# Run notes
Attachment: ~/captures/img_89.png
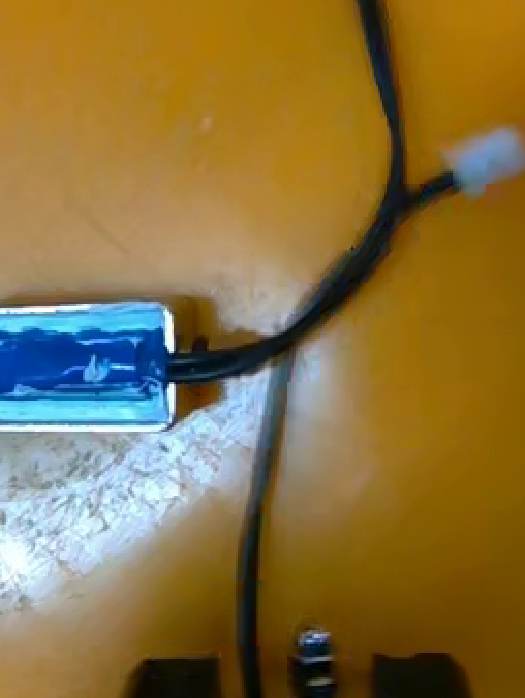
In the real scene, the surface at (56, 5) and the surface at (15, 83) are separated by 1.2 centimeters, point to point.
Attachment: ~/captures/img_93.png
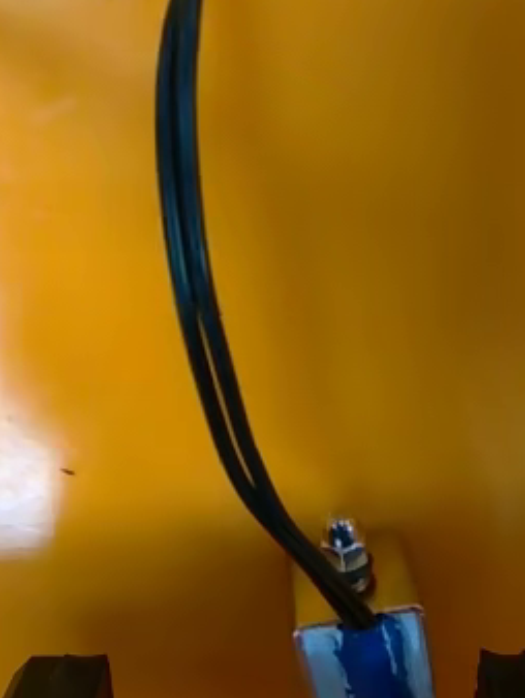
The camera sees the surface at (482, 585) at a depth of 11.2 centimeters.
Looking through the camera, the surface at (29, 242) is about 8.5 centimeters away.
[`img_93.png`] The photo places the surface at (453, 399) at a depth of 9.8 centimeters.
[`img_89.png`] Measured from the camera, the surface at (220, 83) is 10.8 centimeters away.
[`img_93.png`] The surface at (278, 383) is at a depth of 9.5 centimeters.
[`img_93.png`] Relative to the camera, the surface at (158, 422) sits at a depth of 9.6 centimeters.
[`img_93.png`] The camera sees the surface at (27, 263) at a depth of 8.6 centimeters.
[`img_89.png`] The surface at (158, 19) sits 10.8 centimeters from the camera.
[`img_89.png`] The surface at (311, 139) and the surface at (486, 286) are 3.1 centimeters apart.
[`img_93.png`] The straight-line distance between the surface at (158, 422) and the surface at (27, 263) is 2.4 centimeters.
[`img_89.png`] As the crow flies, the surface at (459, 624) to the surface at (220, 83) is 8.0 centimeters.
